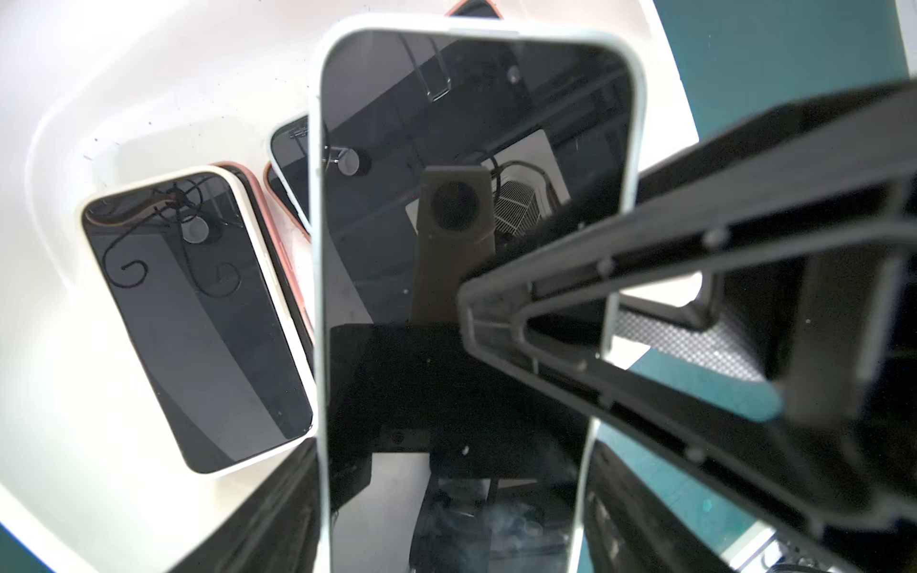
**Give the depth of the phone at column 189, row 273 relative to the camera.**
16.5 centimetres.

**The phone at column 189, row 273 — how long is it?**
Somewhere around 14.6 centimetres.

